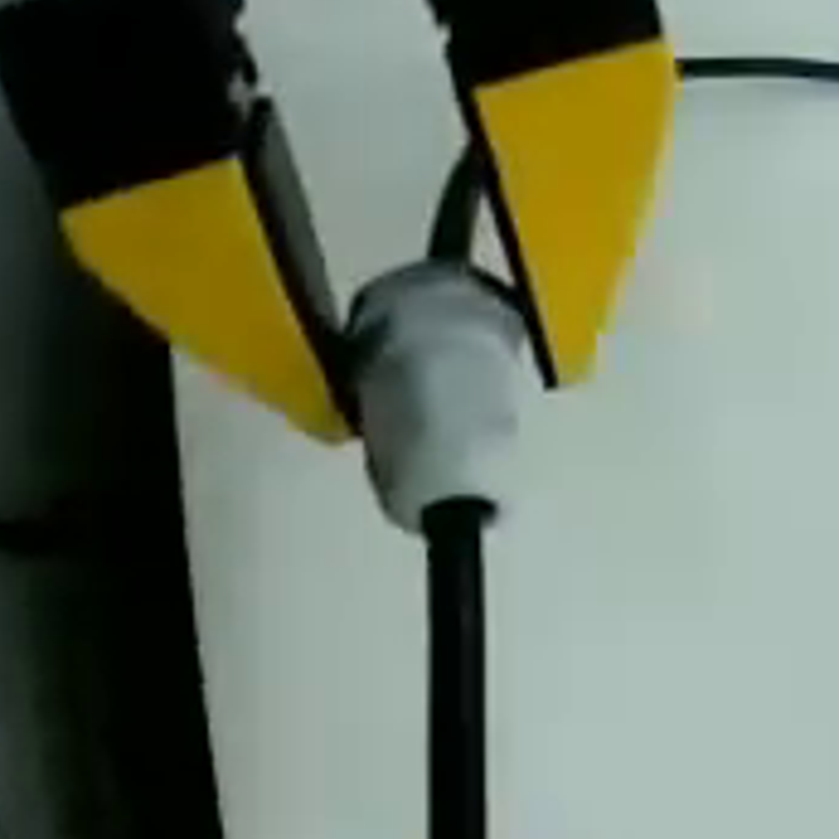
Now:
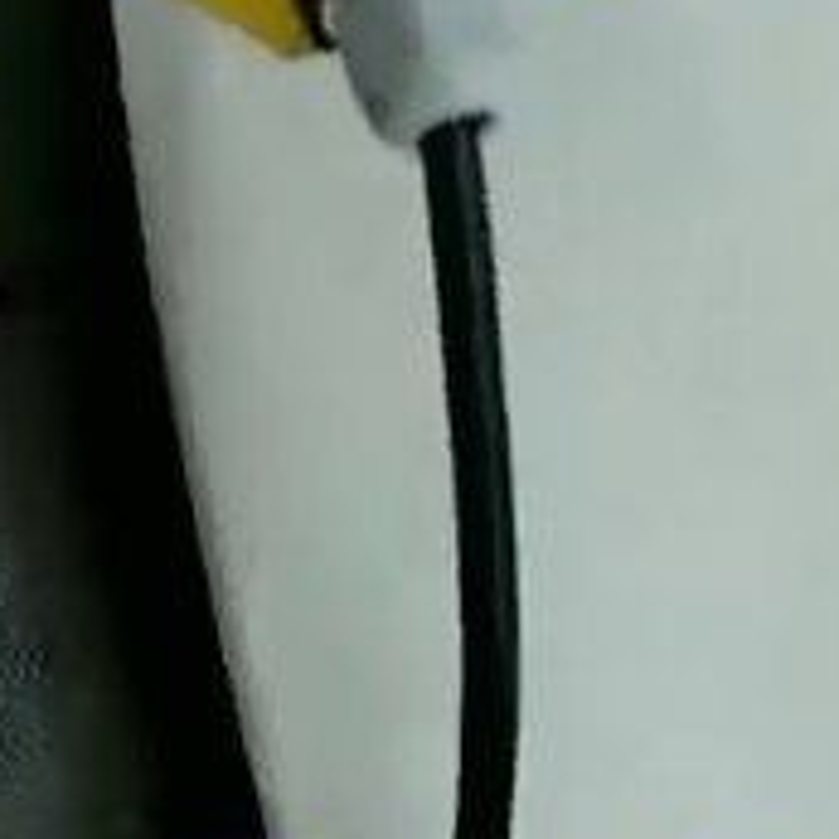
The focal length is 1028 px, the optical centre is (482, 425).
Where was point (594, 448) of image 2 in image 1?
[562, 725]
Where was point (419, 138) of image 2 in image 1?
[424, 511]
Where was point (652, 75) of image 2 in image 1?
[645, 371]
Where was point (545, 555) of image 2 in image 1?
[509, 819]
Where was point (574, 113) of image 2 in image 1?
[570, 407]
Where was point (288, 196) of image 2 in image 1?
[300, 468]
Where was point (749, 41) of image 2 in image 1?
[739, 339]
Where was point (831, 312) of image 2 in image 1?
[795, 604]
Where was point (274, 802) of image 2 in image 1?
out of view
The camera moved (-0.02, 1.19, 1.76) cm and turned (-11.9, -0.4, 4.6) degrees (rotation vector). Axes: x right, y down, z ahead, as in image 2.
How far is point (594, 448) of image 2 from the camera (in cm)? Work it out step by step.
Match in image 1: (562, 725)
Lens distortion: too large to triangulate
Depth ≈ 18.7 cm
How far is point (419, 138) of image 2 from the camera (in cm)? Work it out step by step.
Match in image 1: (424, 511)
Lens distortion: too large to triangulate
Depth ≈ 9.4 cm
